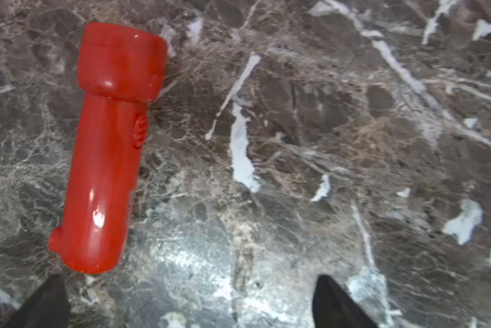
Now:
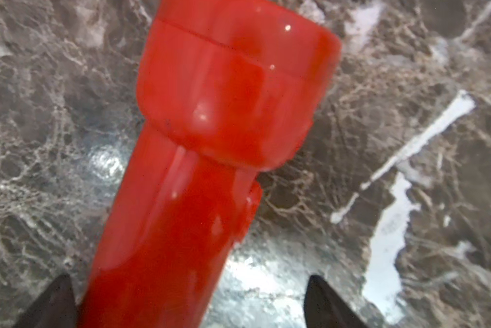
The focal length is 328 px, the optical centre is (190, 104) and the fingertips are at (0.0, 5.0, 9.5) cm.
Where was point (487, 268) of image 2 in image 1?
[295, 144]
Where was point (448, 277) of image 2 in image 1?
[276, 155]
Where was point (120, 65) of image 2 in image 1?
[76, 80]
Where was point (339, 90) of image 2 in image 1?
[192, 66]
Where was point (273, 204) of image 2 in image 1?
[173, 138]
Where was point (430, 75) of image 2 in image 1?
[235, 47]
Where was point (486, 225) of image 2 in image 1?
[286, 119]
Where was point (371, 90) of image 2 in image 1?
[208, 62]
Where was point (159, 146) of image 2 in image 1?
[91, 100]
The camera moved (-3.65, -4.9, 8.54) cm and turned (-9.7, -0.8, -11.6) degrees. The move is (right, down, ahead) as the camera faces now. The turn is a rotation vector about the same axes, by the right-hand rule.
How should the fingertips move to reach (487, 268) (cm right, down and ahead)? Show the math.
Match in image 1: (295, 144)
Lens distortion: small
With the camera's turn undone = (295, 144) rotated by (9.7, 0.8, 11.6) degrees = (294, 109)
Shift in x = 294 - 487 = -193 px
Pixels from centre = 294 - 190 = 104 px
Depth = (focal length * move right - pixels from centre * move ahead) / shift = (328 * (-3.65) - 104 * 8.54) / (-193) = (-1197.2 - 888.16) / (-193) = -2085.36 / (-193) = 10.8 cm
Right of the camera: about 9.8 cm
Down from the camera: about 5.1 cm
Offset = (right, down, depth) - fingertips = (9.8, 5.1, 10.8) - (0.0, 5.0, 9.5) = (9.8, 0.1, 1.3) cm
Between the fingers? no
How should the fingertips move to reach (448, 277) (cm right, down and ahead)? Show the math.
Match in image 1: (276, 155)
Lens distortion: small
With the camera's turn undone = (276, 155) rotated by (9.7, 0.8, 11.6) degrees = (273, 116)
Shift in x = 273 - 448 = -175 px
Pixels from centre = 273 - 190 = 83 px
Depth = (focal length * move right - pixels from centre * move ahead) / shift = (328 * (-3.65) - 83 * 8.54) / (-175) = (-1197.2 - 708.82) / (-175) = -1906.02 / (-175) = 10.9 cm
Right of the camera: about 8.6 cm
Down from the camera: about 5.4 cm
Offset = (right, down, depth) - fingertips = (8.6, 5.4, 10.9) - (0.0, 5.0, 9.5) = (8.6, 0.4, 1.4) cm
Between the fingers? no
